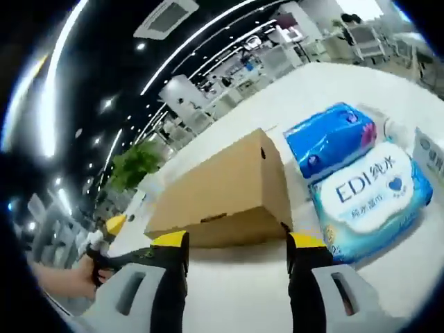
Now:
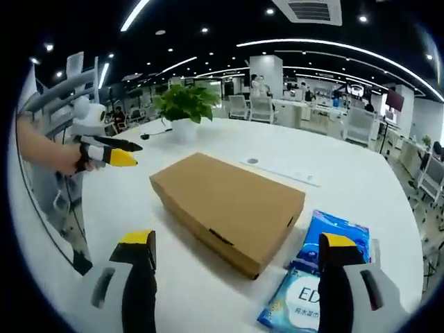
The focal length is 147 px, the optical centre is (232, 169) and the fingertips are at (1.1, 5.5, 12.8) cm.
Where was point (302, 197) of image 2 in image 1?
[261, 131]
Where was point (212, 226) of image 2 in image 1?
[202, 217]
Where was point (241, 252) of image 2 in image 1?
[238, 213]
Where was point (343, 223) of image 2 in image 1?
[316, 117]
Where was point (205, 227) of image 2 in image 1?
[198, 224]
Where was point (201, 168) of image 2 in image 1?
[175, 190]
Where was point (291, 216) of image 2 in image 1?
[260, 148]
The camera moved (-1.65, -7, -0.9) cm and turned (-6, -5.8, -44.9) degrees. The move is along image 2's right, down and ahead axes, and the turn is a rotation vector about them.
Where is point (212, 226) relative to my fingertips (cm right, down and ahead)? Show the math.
Match in image 1: (202, 217)
Lens distortion: small
With the camera's turn undone = (202, 217) rotated by (6, 5.8, 44.9) degrees = (198, 173)
Parallax in y = 173 - 226 = -53 px
Pixels from centre = 173 - 169 = 4 px
Depth = (focal length * move down - pixels from centre * move ahead) / parallax = (147 * (-7) - 4 * (-0.9)) / (-53) = (-1029 - (-3.6)) / (-53) = -1025.4 / (-53) = 19.3 cm
Right of the camera: about -2.8 cm
Down from the camera: about 8.0 cm
From the fingertips = (right, down, depth) - fingertips = (-2.8, 8.0, 19.3) - (1.1, 5.5, 12.8) = (-3.9, 2.5, 6.5) cm
Would the fingertips close on that exact spot? no
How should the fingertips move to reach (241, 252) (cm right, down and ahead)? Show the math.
Match in image 1: (238, 213)
Lens distortion: too large to triangulate
Estimated depth: about 15.0 cm
Right of the camera: about 1.0 cm
Down from the camera: about 9.7 cm
From the fingertips = (right, down, depth) - fingertips = (1.0, 9.7, 15.0) - (1.1, 5.5, 12.8) = (-0.1, 4.2, 2.2) cm
Would the fingertips close on that exact spot? no
